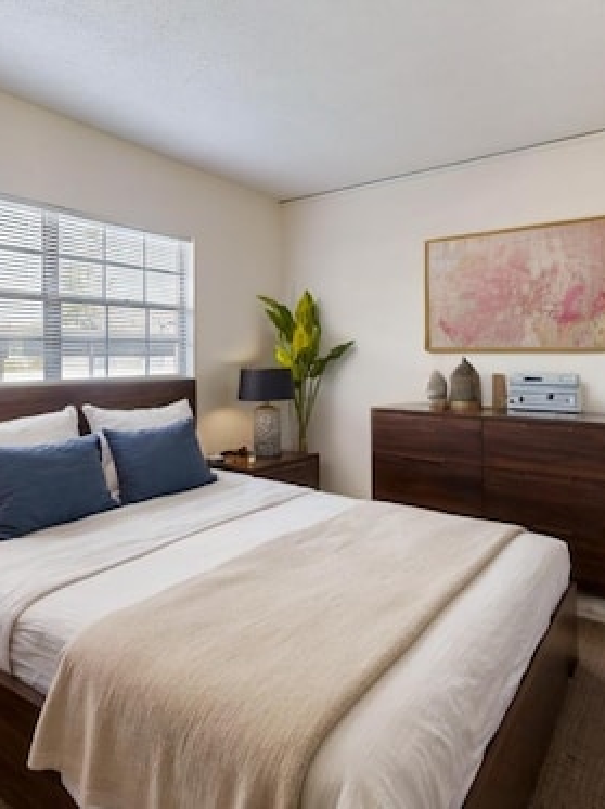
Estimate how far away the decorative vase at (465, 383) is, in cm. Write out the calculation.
Endpoints: (463, 356), (465, 410)
Actual span ≈ 35.2 cm
Span in pixels = √((465 − 463)² + (410 − 356)²) = 54 px
Focal length ≈ 560 px
Distance = focal length × actual span ÷ span in pixels = 560 × 35.2 ÷ 54 = 365.0 cm
